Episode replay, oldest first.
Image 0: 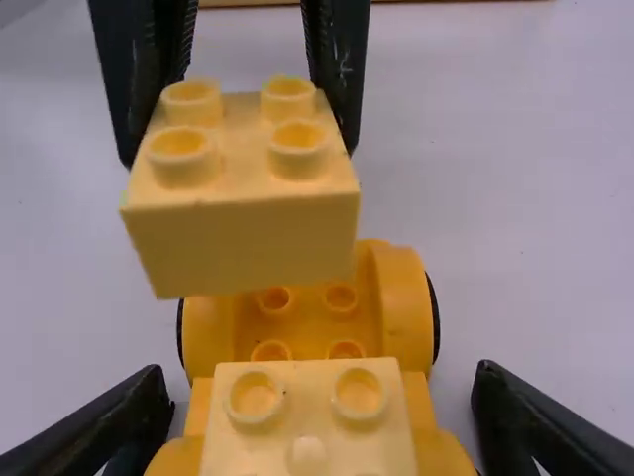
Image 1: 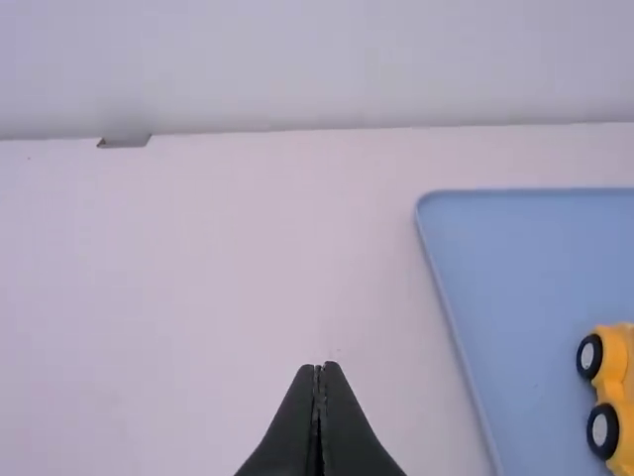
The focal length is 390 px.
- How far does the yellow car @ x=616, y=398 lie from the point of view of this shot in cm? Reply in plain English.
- 21.6cm or so.
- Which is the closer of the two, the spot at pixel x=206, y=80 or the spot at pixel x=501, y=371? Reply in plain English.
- The closer one is the spot at pixel x=501, y=371.
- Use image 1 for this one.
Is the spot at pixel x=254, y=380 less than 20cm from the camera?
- no
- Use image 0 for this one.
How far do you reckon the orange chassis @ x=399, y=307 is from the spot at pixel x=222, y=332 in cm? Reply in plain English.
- Roughly 3.9cm.
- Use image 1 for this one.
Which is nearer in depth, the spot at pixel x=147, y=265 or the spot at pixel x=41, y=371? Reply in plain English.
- The closer one is the spot at pixel x=41, y=371.
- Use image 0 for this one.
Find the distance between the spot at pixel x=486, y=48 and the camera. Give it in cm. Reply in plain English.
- 27.2cm from the camera.
